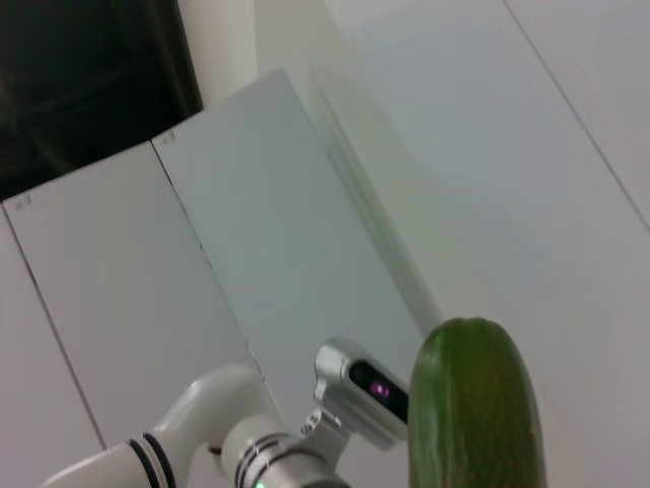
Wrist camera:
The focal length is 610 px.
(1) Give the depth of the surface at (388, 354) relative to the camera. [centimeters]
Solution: 133.2
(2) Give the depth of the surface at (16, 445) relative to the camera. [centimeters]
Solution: 136.4
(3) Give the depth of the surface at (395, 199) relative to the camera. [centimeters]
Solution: 115.6
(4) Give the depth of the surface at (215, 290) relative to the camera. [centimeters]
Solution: 140.8
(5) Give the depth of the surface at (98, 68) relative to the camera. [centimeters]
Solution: 367.7
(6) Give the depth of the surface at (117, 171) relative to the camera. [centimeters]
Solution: 145.9
